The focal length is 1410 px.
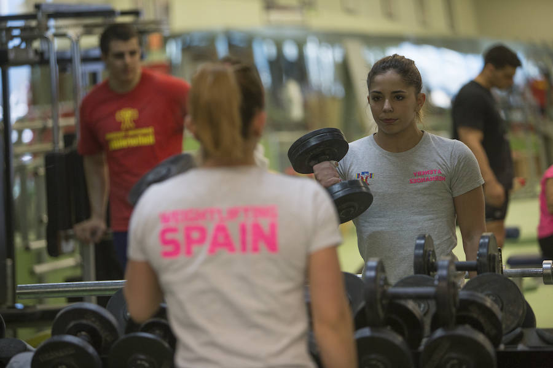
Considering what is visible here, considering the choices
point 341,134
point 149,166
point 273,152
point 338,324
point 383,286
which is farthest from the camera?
point 273,152

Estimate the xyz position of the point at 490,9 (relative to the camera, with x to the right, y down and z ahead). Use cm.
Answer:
(370, -302, 2439)

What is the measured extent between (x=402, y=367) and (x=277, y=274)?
95 centimetres

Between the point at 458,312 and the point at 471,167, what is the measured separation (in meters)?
0.84

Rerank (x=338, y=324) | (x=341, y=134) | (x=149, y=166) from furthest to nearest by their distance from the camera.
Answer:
(x=149, y=166)
(x=341, y=134)
(x=338, y=324)

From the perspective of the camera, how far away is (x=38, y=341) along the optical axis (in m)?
7.04

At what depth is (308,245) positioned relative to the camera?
258 cm

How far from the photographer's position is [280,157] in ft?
54.9

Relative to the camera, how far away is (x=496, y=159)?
7.78m

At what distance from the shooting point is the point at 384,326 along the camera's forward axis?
11.7ft

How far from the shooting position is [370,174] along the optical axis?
4.66 meters

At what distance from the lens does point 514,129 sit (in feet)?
67.5

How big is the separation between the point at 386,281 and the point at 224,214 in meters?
1.10

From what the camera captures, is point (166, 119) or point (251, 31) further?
point (251, 31)

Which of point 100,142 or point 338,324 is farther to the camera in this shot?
point 100,142

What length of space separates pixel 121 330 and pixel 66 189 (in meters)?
3.82

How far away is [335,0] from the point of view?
19.4m

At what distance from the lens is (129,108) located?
23.0ft

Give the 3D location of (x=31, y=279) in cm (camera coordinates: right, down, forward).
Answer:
(-187, 73, 1076)

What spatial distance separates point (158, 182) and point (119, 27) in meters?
3.61

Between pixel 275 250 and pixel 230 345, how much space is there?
19 centimetres

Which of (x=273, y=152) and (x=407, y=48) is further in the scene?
(x=407, y=48)

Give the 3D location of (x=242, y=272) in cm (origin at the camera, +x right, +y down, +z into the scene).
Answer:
(-6, 16, 256)
